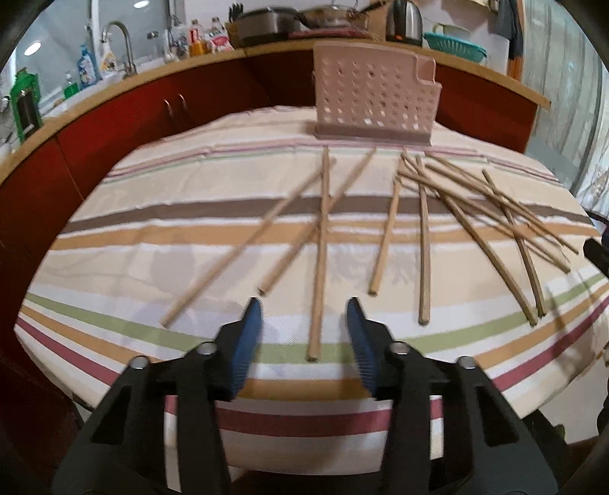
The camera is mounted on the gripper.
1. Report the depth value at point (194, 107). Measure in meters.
Approximately 0.655 meters.
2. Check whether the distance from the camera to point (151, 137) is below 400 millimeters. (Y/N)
N
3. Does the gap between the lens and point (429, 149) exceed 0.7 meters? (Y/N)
N
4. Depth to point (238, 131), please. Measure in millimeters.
365 millimeters, roughly.
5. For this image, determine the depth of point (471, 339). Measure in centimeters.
Looks like 11.6 centimeters.
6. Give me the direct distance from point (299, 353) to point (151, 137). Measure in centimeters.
~76.6 centimeters
